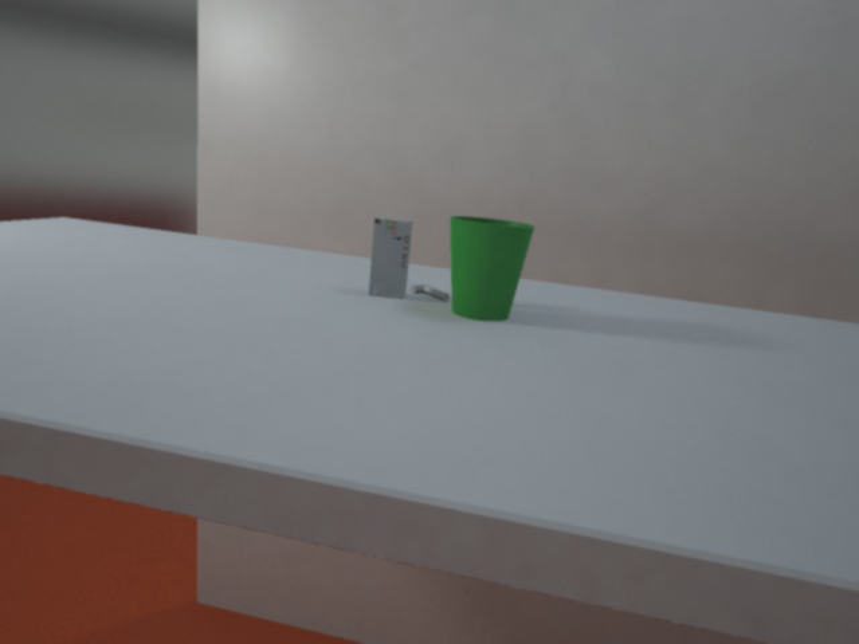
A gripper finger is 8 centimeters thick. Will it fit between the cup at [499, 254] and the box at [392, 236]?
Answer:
No.
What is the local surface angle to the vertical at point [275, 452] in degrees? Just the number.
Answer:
90
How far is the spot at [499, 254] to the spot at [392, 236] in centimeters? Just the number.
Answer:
11
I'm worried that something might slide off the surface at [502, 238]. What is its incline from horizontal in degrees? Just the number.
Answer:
82
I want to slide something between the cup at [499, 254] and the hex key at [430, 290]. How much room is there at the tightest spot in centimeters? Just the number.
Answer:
2
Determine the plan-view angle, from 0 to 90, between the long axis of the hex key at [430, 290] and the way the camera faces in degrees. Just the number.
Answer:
38
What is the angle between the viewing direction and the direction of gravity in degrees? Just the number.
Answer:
75
